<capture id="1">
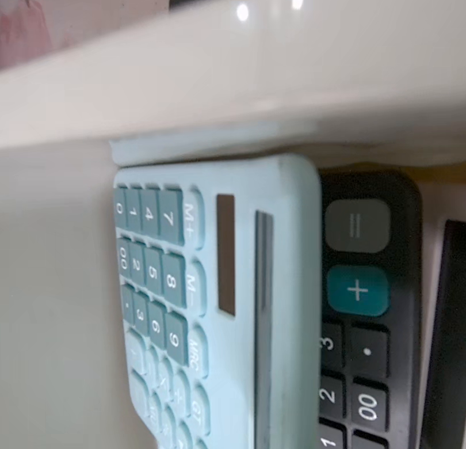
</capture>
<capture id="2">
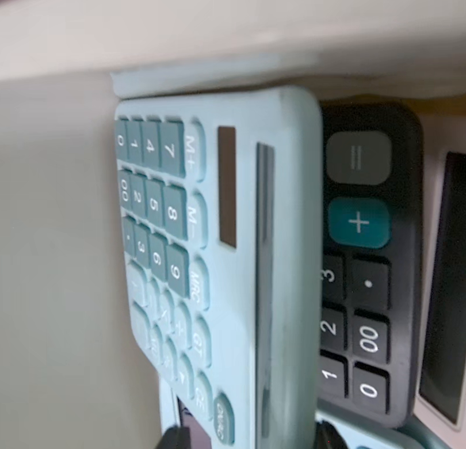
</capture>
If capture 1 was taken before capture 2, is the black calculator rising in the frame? yes
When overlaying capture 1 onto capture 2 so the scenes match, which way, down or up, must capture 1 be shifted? up
